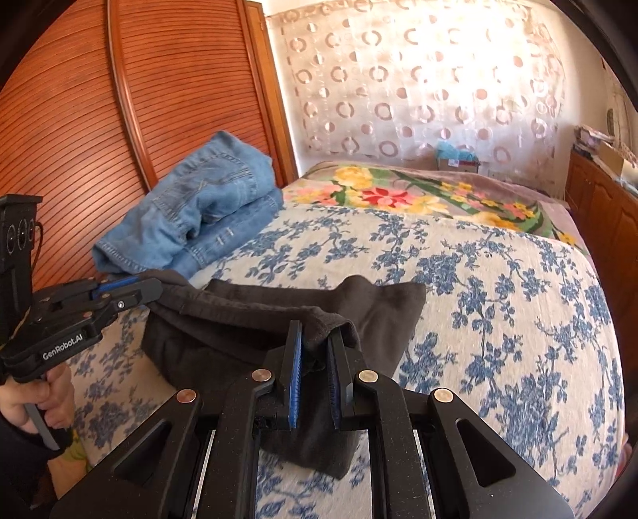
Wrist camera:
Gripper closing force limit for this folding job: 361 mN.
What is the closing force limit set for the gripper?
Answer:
361 mN
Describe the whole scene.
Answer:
A black gripper reaches toward a dark grey piece of fabric, with folded blue denim lying behind it. They are on a bed with floral covers, and a hand is visible at the left. A patterned curtain hangs over a bright window at the back, with wooden furniture on either side.
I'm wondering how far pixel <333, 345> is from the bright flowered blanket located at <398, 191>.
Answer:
1056 millimetres
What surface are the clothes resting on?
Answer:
They are resting on a bed with a floral cover.
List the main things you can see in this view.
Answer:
Gripper, hand, jeans, dark cloth, bed, curtain, wooden cabinet
